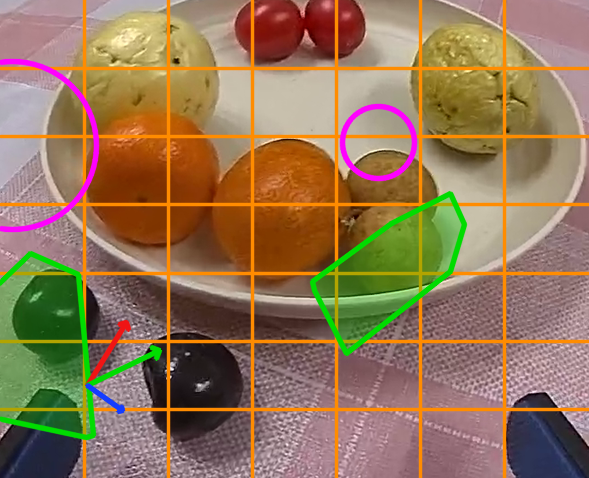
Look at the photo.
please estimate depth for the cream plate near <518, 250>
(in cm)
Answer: 13.8
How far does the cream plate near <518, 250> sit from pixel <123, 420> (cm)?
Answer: 11.5
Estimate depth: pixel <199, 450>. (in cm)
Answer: 13.2
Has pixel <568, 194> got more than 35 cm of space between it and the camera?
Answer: no
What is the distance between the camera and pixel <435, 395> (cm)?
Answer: 14.2
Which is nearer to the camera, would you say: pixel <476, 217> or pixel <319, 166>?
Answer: pixel <319, 166>
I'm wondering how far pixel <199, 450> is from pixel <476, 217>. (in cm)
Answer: 11.7
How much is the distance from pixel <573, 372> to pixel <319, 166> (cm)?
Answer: 9.6
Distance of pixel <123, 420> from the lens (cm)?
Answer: 13.7
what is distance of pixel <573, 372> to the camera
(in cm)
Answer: 14.3
